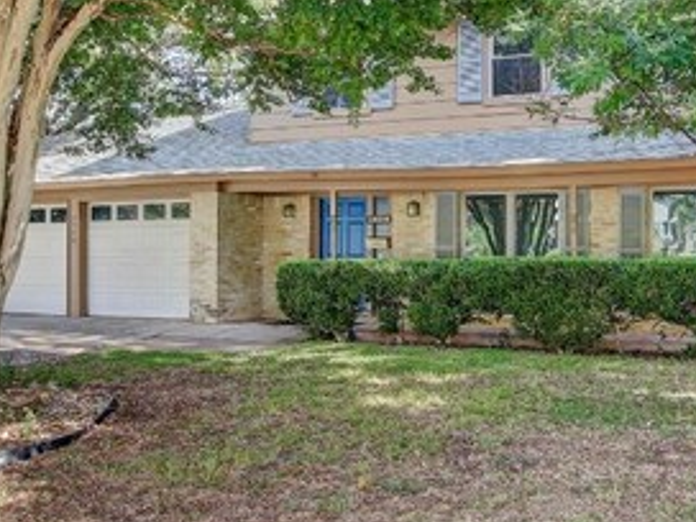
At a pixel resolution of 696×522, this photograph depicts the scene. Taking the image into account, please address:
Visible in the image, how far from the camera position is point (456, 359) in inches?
429

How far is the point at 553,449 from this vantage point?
6417 mm

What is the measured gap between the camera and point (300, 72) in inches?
412

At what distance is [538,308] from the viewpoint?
1155cm

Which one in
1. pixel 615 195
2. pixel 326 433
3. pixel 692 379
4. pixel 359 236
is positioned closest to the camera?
pixel 326 433

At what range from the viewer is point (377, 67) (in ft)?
31.8

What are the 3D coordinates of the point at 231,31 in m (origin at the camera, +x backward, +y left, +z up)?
(-9.46, 1.14, 2.28)

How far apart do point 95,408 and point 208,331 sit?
6488mm

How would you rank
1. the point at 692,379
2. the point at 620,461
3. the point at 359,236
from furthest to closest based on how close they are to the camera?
the point at 359,236 → the point at 692,379 → the point at 620,461

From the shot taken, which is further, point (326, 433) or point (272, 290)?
point (272, 290)

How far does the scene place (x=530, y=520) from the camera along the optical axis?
16.4 ft

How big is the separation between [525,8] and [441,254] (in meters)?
6.89

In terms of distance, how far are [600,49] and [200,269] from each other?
11234mm

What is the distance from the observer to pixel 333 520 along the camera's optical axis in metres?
5.19

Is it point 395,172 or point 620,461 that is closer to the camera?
point 620,461

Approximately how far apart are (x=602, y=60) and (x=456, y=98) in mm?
9552

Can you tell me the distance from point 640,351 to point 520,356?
5.13 feet

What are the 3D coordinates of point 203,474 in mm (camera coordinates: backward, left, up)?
(-6231, 875, -1305)

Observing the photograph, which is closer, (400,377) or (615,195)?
(400,377)

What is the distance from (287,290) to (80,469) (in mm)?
7203

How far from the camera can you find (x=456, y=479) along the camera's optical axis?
5805mm

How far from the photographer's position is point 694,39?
531 centimetres

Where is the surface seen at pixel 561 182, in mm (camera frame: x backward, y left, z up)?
(-13160, -3005, 1093)
